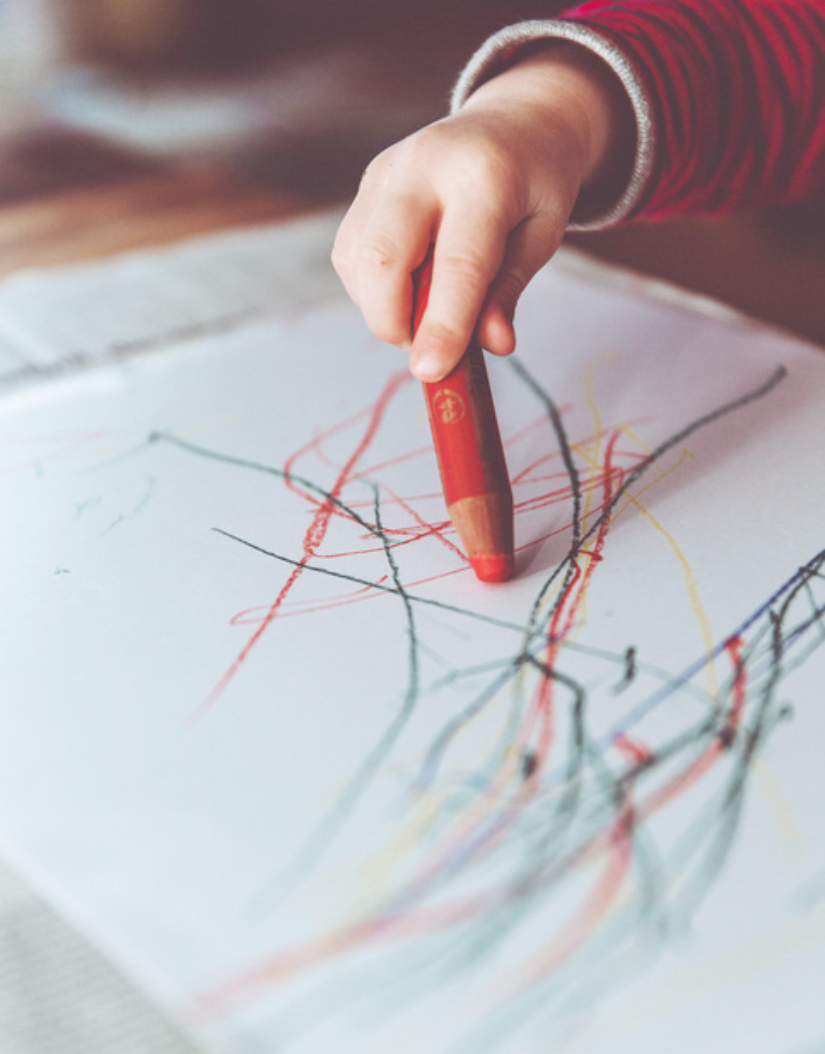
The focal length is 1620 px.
Out of the red pencil at (468, 455) and the spot at pixel (607, 195), which one is the farther away?

the spot at pixel (607, 195)

Check whether the distance from the camera to the grey sleeve cuff at (619, 67) exceeds 40 inches.

nope

What distance is the spot at pixel (229, 856) from the camera at?

roughly 11.7 inches

